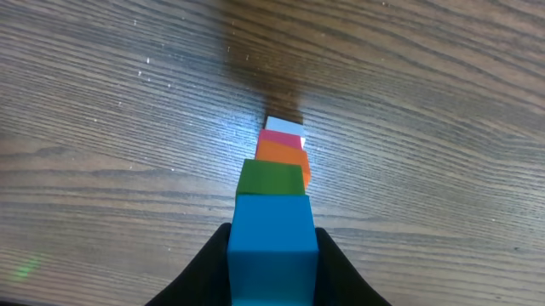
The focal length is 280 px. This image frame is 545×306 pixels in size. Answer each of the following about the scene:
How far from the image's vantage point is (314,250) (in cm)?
7.8

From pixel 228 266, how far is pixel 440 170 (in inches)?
7.53

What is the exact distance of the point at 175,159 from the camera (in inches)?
8.28

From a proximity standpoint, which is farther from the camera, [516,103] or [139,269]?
[139,269]

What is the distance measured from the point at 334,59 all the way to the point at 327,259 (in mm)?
139

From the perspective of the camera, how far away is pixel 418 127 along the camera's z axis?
0.19 meters

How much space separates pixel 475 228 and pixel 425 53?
0.503 ft

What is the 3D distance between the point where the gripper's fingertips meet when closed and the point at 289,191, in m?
0.02

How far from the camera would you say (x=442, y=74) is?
17.9 cm

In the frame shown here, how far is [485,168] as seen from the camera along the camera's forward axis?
0.675 ft

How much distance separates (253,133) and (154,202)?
0.10 meters

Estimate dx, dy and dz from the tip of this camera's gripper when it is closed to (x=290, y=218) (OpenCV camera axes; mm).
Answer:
(6, -11, -12)

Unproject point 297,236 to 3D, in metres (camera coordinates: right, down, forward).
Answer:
(0.008, 0.024, 0.082)

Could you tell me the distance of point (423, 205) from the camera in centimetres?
22.1

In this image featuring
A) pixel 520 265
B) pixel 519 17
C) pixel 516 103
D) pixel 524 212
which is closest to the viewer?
pixel 519 17

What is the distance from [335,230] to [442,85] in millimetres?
134

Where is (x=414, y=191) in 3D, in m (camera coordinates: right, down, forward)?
(0.111, 0.028, 0.216)

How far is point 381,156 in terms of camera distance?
0.670 feet

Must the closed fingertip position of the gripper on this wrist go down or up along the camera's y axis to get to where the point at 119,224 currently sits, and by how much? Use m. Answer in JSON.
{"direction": "down", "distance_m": 0.029}

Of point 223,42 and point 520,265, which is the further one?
point 520,265

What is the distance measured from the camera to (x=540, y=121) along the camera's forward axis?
19.0 centimetres

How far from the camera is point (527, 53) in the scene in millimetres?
172

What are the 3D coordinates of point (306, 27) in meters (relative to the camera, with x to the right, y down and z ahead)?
(0.022, -0.078, 0.170)

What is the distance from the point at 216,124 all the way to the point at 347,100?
0.09 m

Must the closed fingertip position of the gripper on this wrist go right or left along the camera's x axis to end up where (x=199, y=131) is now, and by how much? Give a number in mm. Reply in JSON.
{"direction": "left", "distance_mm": 52}

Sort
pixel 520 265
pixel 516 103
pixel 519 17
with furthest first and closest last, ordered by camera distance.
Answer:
1. pixel 520 265
2. pixel 516 103
3. pixel 519 17
